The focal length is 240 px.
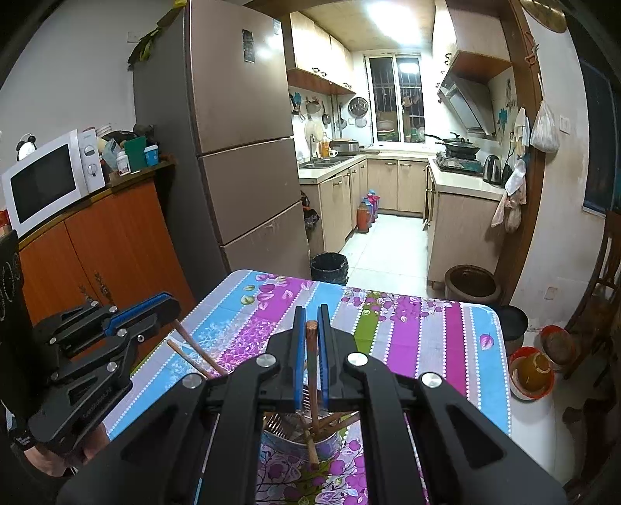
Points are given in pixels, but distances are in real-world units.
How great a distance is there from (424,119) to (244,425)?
3604mm

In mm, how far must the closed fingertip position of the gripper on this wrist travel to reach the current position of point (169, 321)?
100

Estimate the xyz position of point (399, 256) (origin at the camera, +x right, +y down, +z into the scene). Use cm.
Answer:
(81.3, -0.3, 211.8)

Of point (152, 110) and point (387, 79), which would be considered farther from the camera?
point (387, 79)

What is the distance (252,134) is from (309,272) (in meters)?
0.887

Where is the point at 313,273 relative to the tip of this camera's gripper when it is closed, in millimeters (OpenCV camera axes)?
(7, 73, 1471)

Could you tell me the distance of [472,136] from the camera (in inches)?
70.40

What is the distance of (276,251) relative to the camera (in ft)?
3.773

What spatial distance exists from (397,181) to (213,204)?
8.150ft

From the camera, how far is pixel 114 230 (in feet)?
2.110

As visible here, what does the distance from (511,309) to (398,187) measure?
81.68 inches

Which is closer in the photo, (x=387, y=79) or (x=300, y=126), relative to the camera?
(x=300, y=126)

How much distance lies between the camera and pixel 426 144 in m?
2.753

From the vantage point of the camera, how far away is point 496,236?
1.202 meters

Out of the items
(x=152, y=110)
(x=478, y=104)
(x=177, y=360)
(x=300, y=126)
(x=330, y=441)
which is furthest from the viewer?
(x=300, y=126)

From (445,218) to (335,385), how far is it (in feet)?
5.029

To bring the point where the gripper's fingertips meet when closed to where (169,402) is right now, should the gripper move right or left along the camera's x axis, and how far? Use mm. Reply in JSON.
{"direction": "left", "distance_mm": 45}

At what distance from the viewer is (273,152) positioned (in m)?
0.988

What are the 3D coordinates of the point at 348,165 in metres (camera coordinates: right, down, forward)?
(0.356, -0.878, 2.164)

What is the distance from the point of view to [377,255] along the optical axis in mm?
2180

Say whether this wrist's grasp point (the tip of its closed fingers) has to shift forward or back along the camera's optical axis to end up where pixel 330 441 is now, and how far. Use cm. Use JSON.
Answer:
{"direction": "forward", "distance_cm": 7.3}

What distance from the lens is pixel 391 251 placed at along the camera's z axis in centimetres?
221.1

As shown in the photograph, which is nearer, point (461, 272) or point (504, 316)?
point (504, 316)

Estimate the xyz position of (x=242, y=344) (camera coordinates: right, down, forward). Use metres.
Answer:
(-0.152, 0.192, 0.481)

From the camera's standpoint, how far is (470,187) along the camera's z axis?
118.4cm

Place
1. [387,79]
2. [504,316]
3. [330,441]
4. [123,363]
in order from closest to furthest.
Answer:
[123,363]
[330,441]
[504,316]
[387,79]

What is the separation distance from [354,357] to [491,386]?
438 millimetres
